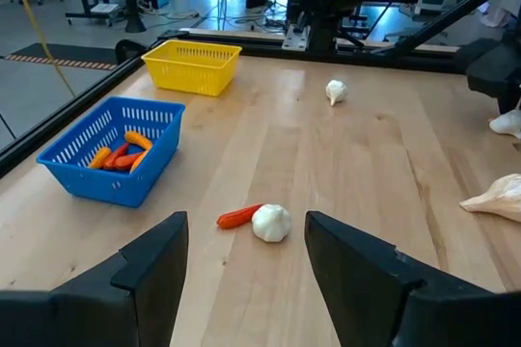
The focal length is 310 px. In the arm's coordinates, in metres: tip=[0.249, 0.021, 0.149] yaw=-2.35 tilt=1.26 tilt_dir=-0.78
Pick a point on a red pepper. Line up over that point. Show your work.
Red pepper: pixel (238, 217)
Going straight down, the gripper lands: below the picture
Offset right in the picture ≈ 0.008 m
Offset up in the picture ≈ 0.151 m
Picture right, in the arm's axes = (cos(yaw), sin(yaw)) = (cos(-2.35), sin(-2.35)) = (-0.703, -0.711)
Picture up, in the arm's axes = (-sin(yaw), cos(yaw)) = (0.711, -0.703)
Move = offset right * picture right + offset up * picture up = 0.008 * (-0.703, -0.711) + 0.151 * (0.711, -0.703) = (0.102, -0.112) m
Target = tip + move = (0.249, 0.021) + (0.102, -0.112) = (0.351, -0.091) m
Length of the move = sqrt(0.102^2 + (-0.112)^2) = 0.151 m
Lined up already (within 0.02 m)? 0.151 >= 0.02, so no
